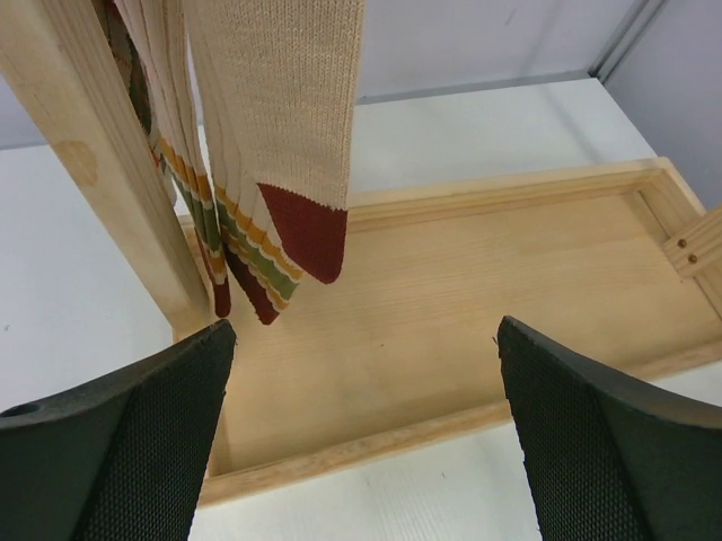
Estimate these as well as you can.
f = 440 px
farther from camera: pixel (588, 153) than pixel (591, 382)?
yes

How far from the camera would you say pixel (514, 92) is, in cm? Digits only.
62.7

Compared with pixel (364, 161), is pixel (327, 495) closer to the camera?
yes

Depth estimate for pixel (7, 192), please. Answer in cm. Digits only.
43.7

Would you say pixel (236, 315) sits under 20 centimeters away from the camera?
no

